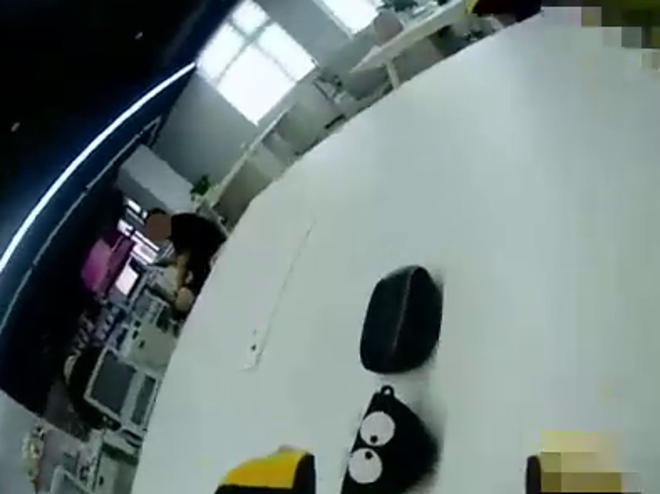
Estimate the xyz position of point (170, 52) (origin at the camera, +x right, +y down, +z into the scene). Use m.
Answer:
(-2.281, -2.575, 3.865)

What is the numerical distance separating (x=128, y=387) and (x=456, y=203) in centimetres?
255.0

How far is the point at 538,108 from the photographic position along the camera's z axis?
332 mm

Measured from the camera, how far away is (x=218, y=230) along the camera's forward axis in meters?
2.563

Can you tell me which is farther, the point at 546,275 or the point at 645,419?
the point at 546,275

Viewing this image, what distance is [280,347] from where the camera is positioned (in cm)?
42.4

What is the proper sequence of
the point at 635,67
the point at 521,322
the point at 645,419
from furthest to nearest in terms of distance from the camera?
1. the point at 635,67
2. the point at 521,322
3. the point at 645,419

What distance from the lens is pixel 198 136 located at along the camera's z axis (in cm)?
559.9

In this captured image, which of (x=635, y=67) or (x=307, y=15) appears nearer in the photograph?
(x=635, y=67)

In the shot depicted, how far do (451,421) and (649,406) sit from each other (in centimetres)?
12.1

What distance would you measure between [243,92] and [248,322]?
5.167 metres

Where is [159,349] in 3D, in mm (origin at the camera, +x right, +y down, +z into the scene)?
(-1503, 794, 2704)

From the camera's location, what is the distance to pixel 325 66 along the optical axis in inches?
173.26

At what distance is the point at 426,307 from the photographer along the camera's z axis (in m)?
0.255

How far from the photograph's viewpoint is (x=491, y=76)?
486 mm

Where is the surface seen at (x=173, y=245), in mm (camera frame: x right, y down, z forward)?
(-1165, -42, 2434)

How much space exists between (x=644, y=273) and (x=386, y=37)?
2613mm

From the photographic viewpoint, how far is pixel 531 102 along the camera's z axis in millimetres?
349

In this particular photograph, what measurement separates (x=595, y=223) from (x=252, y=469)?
24.6 centimetres

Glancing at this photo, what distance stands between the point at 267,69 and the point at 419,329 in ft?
17.069

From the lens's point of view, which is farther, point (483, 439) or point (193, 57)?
point (193, 57)

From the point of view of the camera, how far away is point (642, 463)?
89 mm

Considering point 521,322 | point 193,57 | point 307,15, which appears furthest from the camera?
point 193,57
